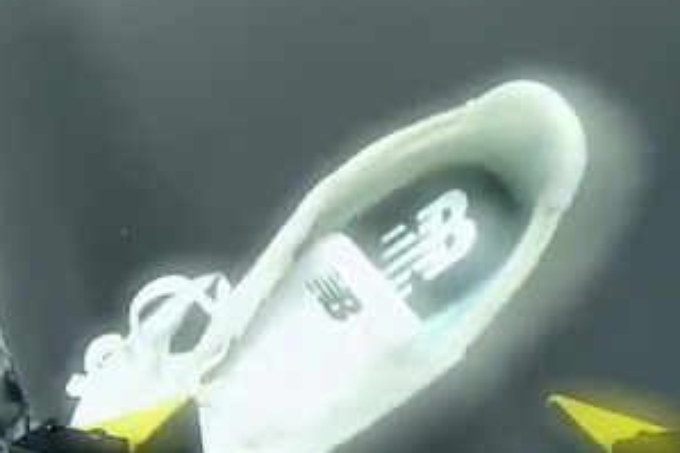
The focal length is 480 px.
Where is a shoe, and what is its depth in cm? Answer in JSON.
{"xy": [401, 258], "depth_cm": 21.8}
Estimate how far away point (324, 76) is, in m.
0.281
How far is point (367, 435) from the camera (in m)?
0.237
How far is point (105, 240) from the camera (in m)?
0.251
